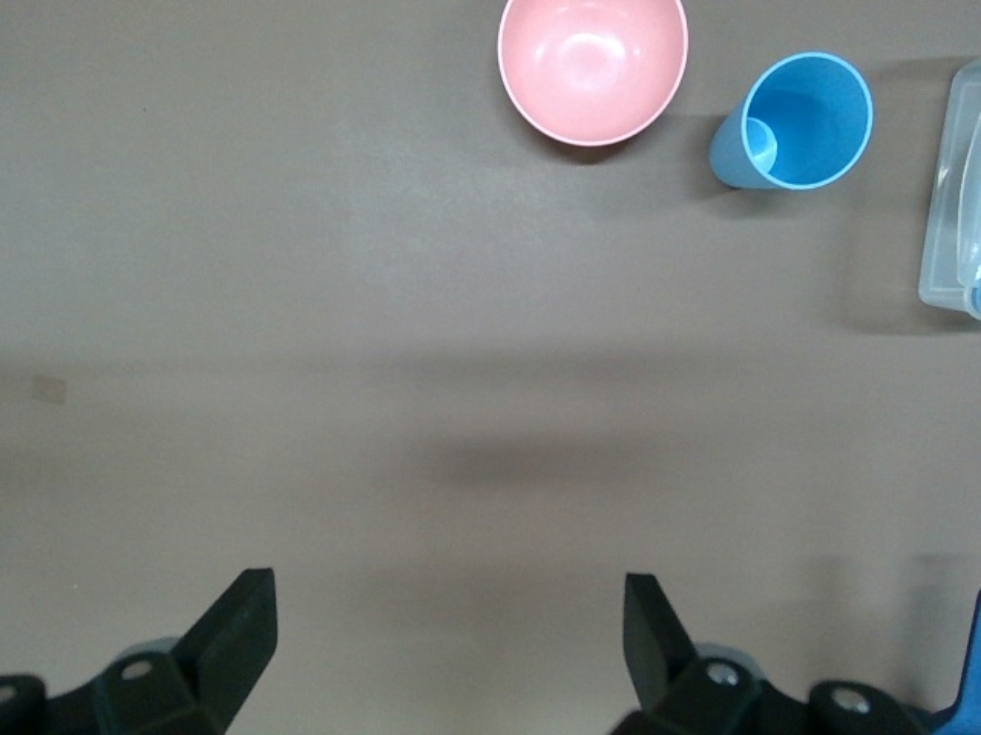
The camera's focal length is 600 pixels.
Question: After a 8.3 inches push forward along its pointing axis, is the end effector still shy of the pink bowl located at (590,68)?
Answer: yes

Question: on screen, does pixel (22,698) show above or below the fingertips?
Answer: below

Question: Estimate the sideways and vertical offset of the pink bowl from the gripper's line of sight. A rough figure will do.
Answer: 4 inches to the right and 10 inches up

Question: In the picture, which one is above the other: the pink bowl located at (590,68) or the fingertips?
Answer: the pink bowl located at (590,68)

